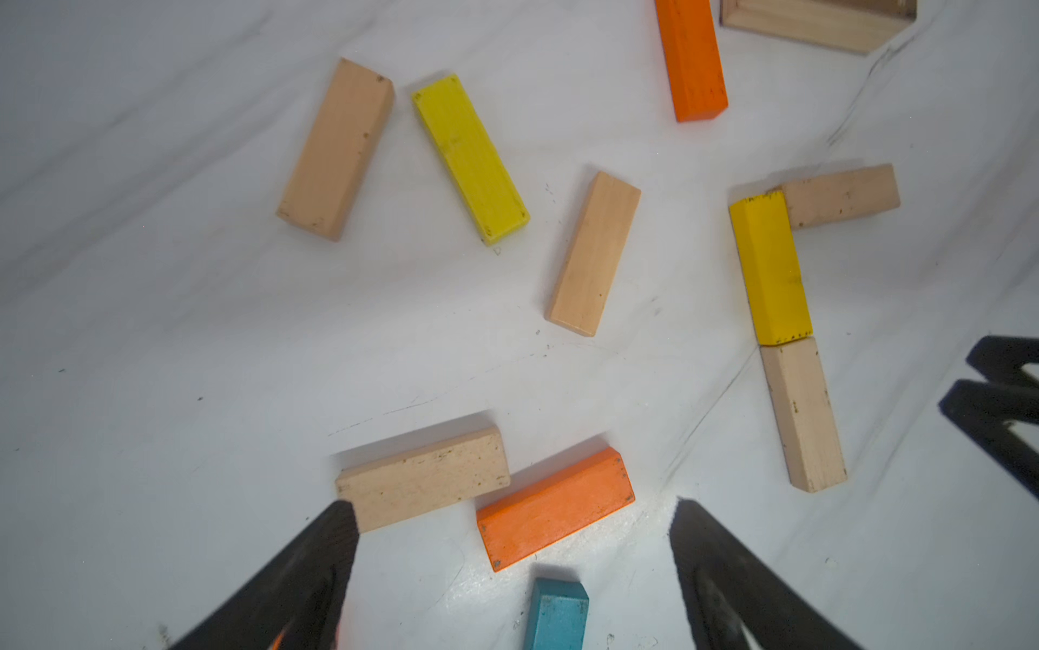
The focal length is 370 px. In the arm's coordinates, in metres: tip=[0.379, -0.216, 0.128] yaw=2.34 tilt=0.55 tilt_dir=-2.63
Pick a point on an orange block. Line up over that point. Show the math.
Orange block: pixel (579, 495)
Spot straight below the gripper: (483, 423)
Error right in the image ~ 0.053 m
Error up in the image ~ -0.037 m
Image right, in the arm's axes = (cos(yaw), sin(yaw)) = (cos(2.34), sin(2.34)) = (-0.696, 0.718)
Image up, in the arm's axes = (-sin(yaw), cos(yaw)) = (-0.718, -0.696)
Move = error right * image right + error up * image up = 0.053 * (-0.696, 0.718) + (-0.037) * (-0.718, -0.696) = (-0.010, 0.064) m
Goal = tip + move = (0.379, -0.216) + (-0.010, 0.064) = (0.369, -0.152) m
Distance to move = sqrt((-0.010)**2 + 0.064**2) = 0.065 m
Lined up before moving (within 0.02 m)? 0.065 >= 0.02, so no
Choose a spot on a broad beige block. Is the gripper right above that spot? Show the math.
Broad beige block: pixel (416, 481)
Spot straight below the gripper: (483, 423)
Error right in the image ~ -0.036 m
Error up in the image ~ -0.025 m
Image right, in the arm's axes = (cos(yaw), sin(yaw)) = (cos(2.34), sin(2.34)) = (-0.696, 0.718)
Image up, in the arm's axes = (-sin(yaw), cos(yaw)) = (-0.718, -0.696)
Move = error right * image right + error up * image up = -0.036 * (-0.696, 0.718) + (-0.025) * (-0.718, -0.696) = (0.043, -0.008) m
Goal = tip + move = (0.379, -0.216) + (0.043, -0.008) = (0.422, -0.224) m
Distance to move = sqrt(0.043**2 + (-0.008)**2) = 0.044 m
Lined up (within 0.02 m)? 0.044 >= 0.02, so no
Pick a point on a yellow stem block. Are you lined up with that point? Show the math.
Yellow stem block: pixel (445, 109)
Spot straight below the gripper: (483, 423)
Error right in the image ~ -0.022 m
Error up in the image ~ 0.166 m
Image right, in the arm's axes = (cos(yaw), sin(yaw)) = (cos(2.34), sin(2.34)) = (-0.696, 0.718)
Image up, in the arm's axes = (-sin(yaw), cos(yaw)) = (-0.718, -0.696)
Move = error right * image right + error up * image up = -0.022 * (-0.696, 0.718) + 0.166 * (-0.718, -0.696) = (-0.104, -0.131) m
Goal = tip + move = (0.379, -0.216) + (-0.104, -0.131) = (0.275, -0.347) m
Distance to move = sqrt((-0.104)**2 + (-0.131)**2) = 0.167 m
Lined up (within 0.02 m)? 0.167 >= 0.02, so no
